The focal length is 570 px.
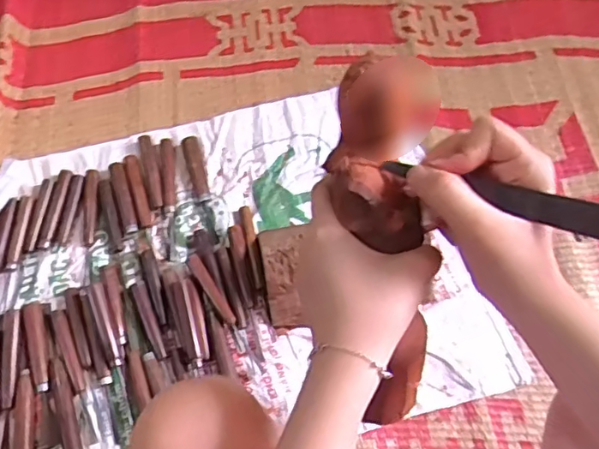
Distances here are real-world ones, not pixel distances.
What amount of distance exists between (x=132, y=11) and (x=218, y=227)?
41.8cm

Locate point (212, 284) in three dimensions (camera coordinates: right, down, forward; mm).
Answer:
(-112, 77, 722)

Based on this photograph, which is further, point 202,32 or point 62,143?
point 202,32

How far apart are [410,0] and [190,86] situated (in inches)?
14.61

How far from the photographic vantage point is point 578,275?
30.02 inches

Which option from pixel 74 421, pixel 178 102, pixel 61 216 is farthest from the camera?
pixel 178 102

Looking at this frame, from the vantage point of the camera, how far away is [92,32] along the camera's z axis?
90.0 centimetres

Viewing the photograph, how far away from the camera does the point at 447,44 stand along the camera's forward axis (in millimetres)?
906

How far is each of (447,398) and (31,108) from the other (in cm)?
72.0

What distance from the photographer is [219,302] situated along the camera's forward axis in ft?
2.338

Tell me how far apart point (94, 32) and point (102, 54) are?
0.045 meters

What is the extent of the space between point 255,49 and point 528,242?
2.203ft

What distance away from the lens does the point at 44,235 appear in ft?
2.454

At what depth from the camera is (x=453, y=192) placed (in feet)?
1.023

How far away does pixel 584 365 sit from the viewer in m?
0.334

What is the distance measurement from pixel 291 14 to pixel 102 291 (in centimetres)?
53.1

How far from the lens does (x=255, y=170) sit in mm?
805

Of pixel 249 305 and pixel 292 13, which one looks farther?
pixel 292 13

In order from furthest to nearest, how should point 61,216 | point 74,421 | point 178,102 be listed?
point 178,102
point 61,216
point 74,421

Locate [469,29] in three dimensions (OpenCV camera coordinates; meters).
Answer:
(0.260, -0.301, 0.901)

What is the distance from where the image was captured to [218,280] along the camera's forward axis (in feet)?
2.395

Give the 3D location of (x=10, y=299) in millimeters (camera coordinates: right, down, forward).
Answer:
(-376, 98, 715)

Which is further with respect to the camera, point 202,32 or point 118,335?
point 202,32
